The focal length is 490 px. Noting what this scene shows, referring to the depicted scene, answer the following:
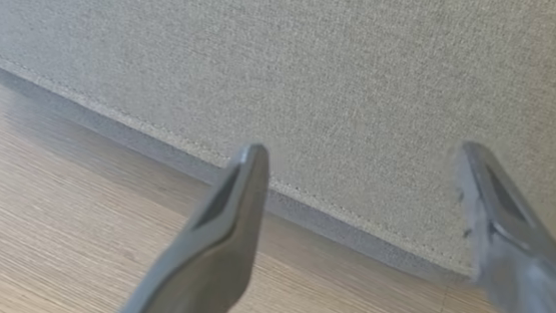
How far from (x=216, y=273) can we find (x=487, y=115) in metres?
0.17

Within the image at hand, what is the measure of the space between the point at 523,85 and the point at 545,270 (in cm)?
15.5

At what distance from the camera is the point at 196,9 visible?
257mm

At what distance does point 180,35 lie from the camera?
276 millimetres

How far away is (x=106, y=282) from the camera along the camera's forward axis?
42.0 centimetres

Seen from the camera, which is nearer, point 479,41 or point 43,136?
point 479,41

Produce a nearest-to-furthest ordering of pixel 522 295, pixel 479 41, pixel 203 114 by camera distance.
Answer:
pixel 522 295
pixel 479 41
pixel 203 114

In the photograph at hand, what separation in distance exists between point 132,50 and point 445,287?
31.5cm

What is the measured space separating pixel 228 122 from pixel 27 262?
0.22m

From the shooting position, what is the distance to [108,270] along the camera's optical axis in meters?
0.43

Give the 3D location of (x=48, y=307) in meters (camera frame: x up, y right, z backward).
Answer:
(-0.108, -0.163, -0.407)

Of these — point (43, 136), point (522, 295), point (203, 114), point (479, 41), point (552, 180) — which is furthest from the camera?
point (43, 136)

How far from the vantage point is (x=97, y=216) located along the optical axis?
45.6 cm

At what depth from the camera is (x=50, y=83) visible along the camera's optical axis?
1.231 feet

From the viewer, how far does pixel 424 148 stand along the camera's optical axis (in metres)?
0.25

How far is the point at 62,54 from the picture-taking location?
0.34 meters

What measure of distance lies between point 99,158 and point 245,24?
0.958 feet

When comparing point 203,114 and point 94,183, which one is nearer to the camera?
point 203,114

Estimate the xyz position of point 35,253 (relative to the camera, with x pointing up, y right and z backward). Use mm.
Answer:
(-73, -185, -434)

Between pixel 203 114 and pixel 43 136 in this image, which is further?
pixel 43 136

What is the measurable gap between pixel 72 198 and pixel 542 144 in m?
0.39

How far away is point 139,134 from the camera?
15.46 inches

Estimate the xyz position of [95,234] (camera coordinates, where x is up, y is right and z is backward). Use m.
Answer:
(-0.061, -0.145, -0.445)
